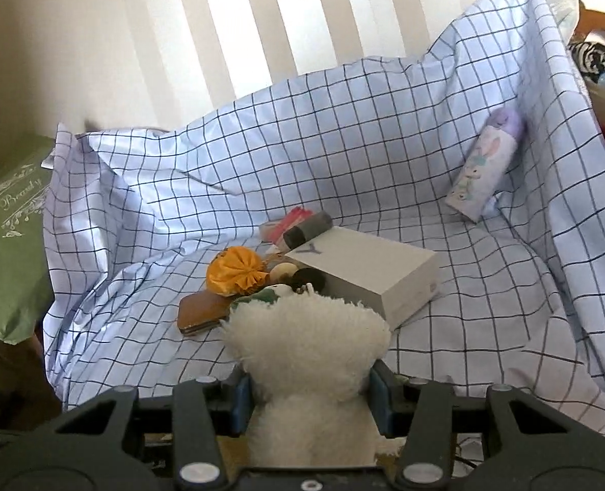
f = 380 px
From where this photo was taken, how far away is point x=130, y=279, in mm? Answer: 608 millimeters
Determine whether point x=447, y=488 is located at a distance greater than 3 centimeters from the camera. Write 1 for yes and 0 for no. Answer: 1
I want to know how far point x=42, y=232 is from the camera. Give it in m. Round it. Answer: 0.52 meters
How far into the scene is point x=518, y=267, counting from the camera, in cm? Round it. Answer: 39 centimeters
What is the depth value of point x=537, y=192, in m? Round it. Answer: 0.44 meters
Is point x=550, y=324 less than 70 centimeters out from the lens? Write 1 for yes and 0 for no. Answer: 1
